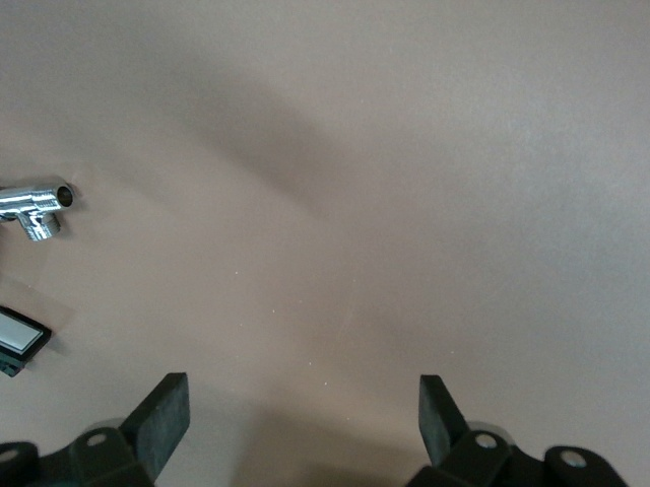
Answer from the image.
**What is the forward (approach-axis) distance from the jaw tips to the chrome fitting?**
Approx. 10.3 centimetres

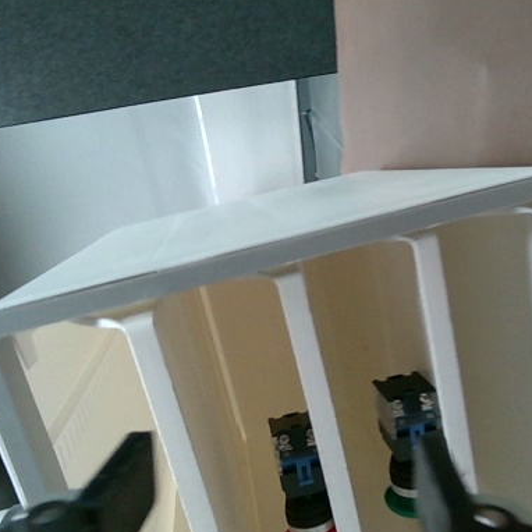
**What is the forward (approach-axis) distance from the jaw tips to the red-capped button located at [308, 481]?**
Approx. 13.6 centimetres

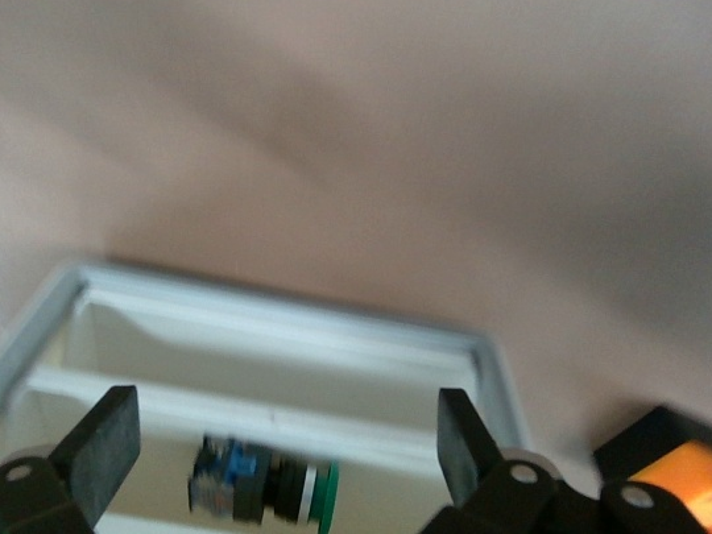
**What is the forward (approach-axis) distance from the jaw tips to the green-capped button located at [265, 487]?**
Approx. 9.9 centimetres

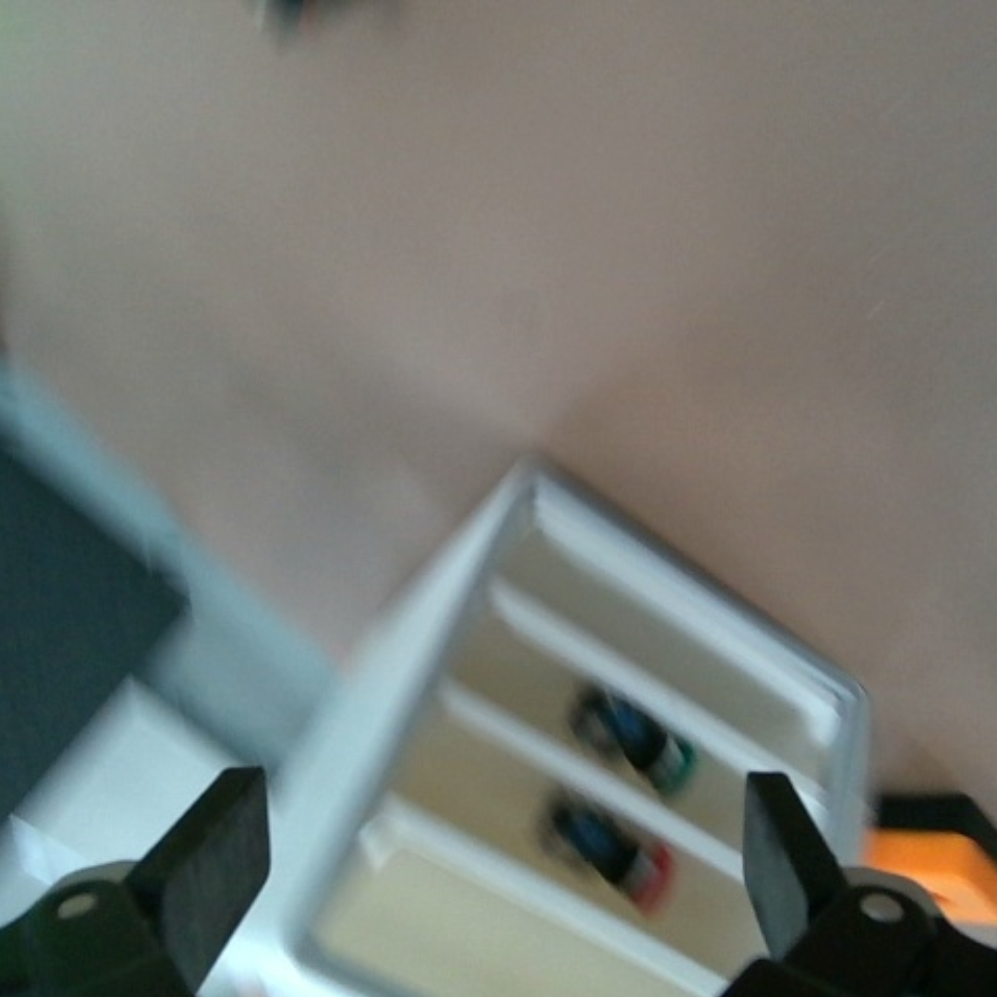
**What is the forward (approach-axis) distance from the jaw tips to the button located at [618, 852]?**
Approx. 28.0 centimetres

